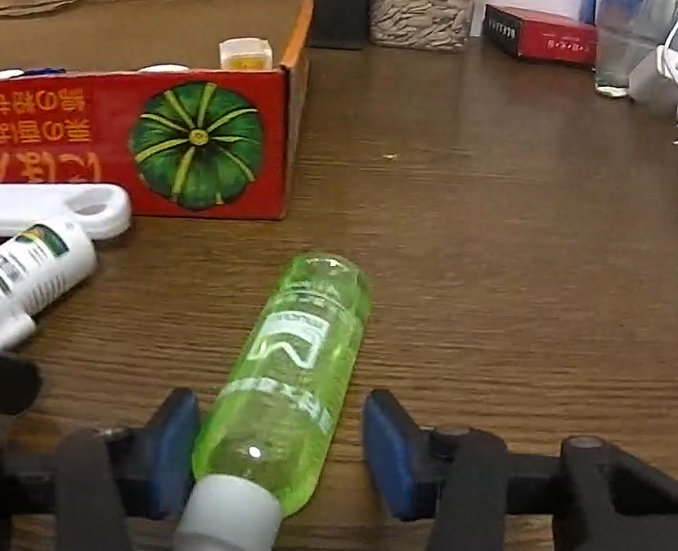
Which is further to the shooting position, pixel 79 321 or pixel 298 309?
pixel 79 321

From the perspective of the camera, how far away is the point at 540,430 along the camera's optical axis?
18.1 centimetres

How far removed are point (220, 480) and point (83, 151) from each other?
0.605ft

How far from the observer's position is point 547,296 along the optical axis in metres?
0.24

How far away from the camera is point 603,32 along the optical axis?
1.636 ft

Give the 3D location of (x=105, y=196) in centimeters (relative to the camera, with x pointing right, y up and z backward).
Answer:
(-9.9, 3.3, -24.5)

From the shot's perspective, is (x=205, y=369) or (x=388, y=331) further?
(x=388, y=331)

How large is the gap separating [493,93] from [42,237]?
35.6cm

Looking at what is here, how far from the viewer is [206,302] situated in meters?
0.22

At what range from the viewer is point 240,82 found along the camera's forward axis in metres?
0.23

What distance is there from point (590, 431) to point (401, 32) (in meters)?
0.45

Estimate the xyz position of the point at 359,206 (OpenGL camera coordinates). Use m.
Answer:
(0.010, 0.033, -0.291)

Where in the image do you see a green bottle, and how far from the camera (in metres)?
[303, 354], 0.147 metres

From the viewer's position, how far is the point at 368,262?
0.826 feet

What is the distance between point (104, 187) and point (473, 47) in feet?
1.44

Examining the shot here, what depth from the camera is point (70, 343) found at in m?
0.20

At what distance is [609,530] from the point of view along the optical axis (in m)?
0.07

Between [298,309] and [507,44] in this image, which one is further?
[507,44]
